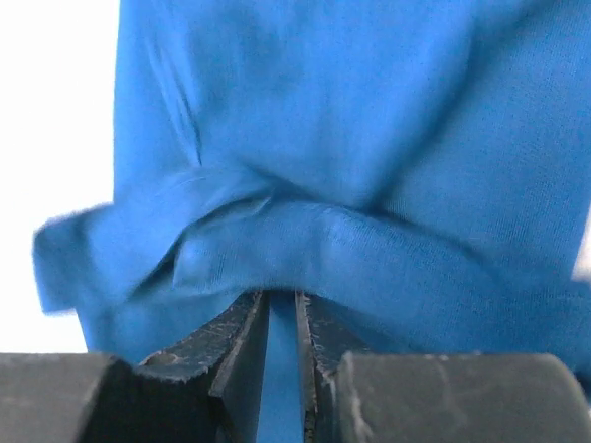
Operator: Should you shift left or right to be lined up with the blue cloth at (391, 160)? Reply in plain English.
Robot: From the hand's current position, the blue cloth at (391, 160) is to the right.
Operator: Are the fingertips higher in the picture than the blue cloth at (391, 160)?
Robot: No.
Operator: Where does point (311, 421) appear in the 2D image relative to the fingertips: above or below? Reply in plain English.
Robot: In the 2D image, point (311, 421) is below the fingertips.
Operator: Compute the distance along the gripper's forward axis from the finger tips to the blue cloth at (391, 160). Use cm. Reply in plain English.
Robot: Moving straight along its axis, the tool tip reaches the level of the blue cloth at (391, 160) after 2.7 cm.
